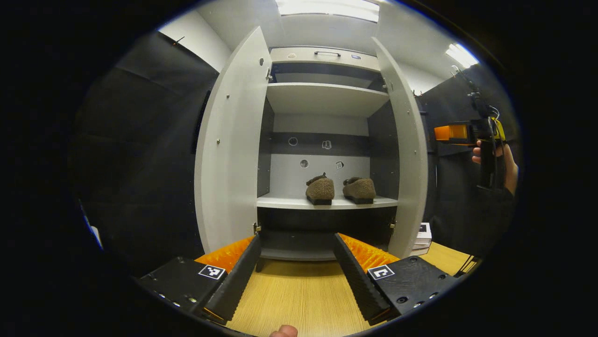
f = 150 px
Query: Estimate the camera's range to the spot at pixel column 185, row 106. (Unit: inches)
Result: 27.5 in
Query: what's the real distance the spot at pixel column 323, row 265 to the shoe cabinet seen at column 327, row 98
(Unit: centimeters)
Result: 77.0 cm
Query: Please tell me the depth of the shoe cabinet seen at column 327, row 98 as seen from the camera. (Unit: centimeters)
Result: 53.7 cm
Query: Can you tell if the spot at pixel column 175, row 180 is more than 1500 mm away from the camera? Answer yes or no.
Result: No
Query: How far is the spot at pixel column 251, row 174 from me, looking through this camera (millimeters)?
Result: 400 mm
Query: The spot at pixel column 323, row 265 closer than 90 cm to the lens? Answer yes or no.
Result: Yes
